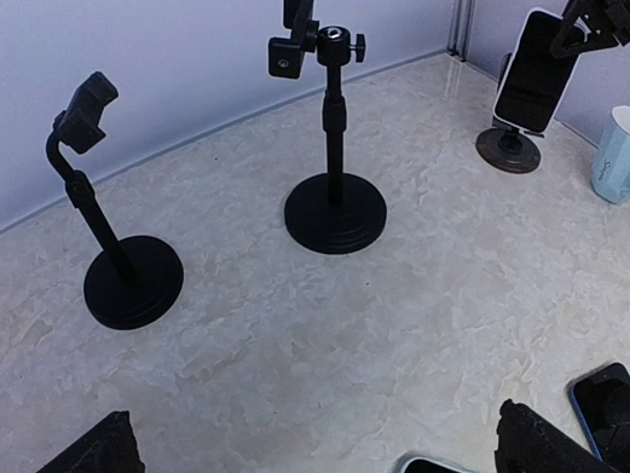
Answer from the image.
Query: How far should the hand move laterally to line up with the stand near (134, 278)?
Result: Left: 18.0 centimeters
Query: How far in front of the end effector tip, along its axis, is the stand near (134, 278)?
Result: Roughly 28.2 centimeters
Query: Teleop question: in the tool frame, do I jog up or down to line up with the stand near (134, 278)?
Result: Down
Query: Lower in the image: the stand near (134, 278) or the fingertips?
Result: The fingertips
